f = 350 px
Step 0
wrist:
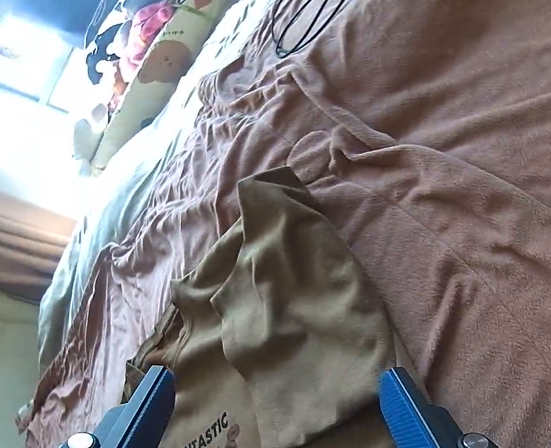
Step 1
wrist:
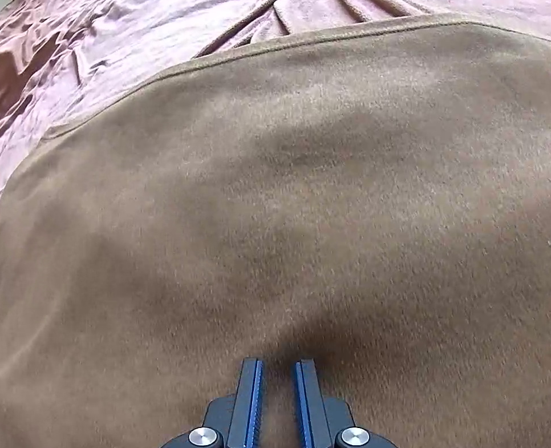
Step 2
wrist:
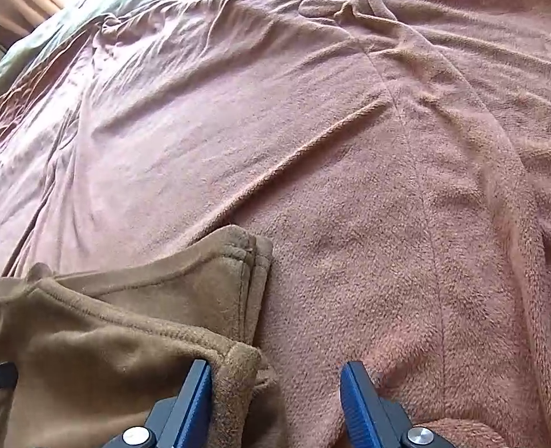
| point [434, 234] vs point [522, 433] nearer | point [522, 433] |
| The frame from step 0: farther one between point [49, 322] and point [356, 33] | point [49, 322] |
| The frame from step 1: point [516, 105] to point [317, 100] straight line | 0.10 meters |
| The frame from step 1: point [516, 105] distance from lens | 0.15 meters |
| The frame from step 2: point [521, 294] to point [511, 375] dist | 0.03 meters |
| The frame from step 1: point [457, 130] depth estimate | 0.15 meters |
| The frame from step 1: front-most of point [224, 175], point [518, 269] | point [518, 269] |
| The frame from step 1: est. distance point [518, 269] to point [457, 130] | 0.07 meters |
